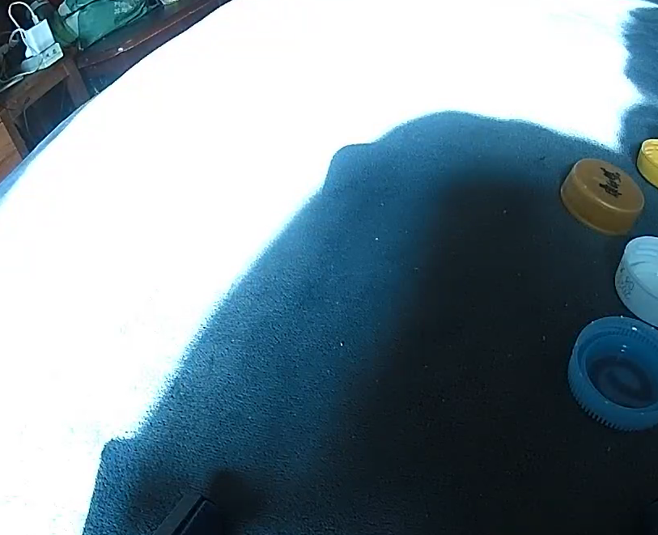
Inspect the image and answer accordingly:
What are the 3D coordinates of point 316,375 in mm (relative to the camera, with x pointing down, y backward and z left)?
(28, -129, 4)

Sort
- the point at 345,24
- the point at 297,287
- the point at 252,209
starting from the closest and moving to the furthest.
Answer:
the point at 297,287
the point at 252,209
the point at 345,24

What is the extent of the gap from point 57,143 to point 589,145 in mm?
308

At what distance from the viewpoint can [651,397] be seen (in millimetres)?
103

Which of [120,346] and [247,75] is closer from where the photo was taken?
[120,346]

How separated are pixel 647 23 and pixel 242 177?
36.7cm

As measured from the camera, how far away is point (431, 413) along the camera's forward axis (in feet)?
0.38

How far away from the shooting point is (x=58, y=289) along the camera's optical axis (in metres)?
0.18

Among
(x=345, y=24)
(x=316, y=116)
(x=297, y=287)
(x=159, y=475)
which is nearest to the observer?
(x=159, y=475)

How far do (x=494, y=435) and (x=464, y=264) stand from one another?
0.06 meters

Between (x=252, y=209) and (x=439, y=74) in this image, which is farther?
(x=439, y=74)

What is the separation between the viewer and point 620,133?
0.20 m

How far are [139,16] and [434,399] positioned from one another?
4.093ft

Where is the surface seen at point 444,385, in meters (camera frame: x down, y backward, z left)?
(0.030, -0.120, -0.029)

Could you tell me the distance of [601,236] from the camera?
152mm

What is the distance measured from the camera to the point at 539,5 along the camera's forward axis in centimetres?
35.2

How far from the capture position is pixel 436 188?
7.13 inches

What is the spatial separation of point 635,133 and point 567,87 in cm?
5.2

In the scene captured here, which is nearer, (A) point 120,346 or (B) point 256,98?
(A) point 120,346

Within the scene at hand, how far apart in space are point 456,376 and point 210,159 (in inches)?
6.13

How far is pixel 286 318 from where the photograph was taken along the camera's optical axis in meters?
0.14

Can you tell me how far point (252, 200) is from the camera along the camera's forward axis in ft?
0.64

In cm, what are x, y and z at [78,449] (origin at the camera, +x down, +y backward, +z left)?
(5.0, -13.2, 8.0)
